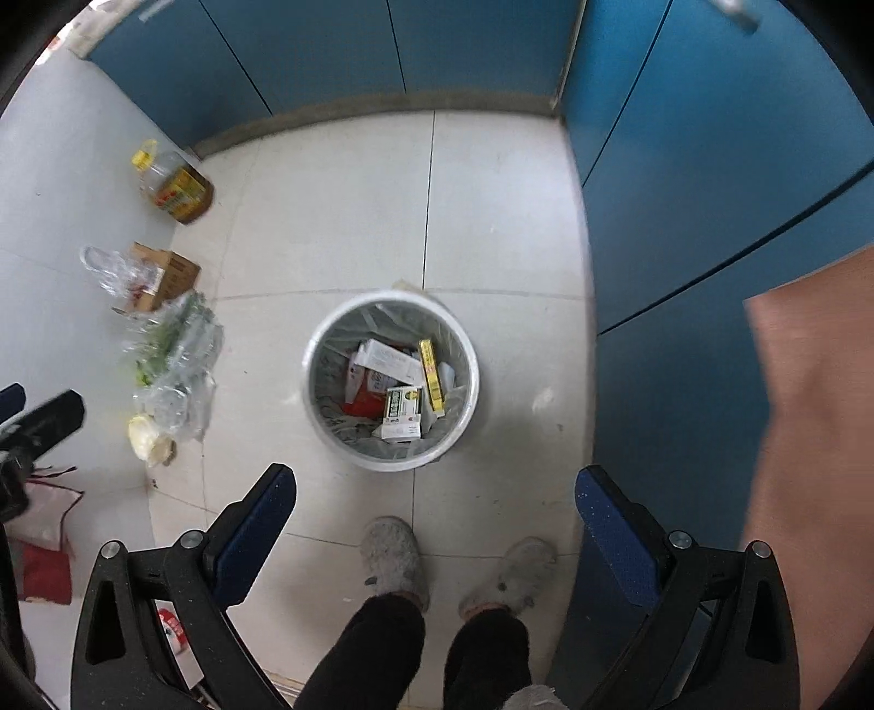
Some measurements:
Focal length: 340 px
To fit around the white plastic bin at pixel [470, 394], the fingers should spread 24.7 cm.
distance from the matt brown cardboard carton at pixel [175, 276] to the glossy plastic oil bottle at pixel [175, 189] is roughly 28.1 cm
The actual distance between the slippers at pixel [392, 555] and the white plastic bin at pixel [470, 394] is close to 40.9 cm.
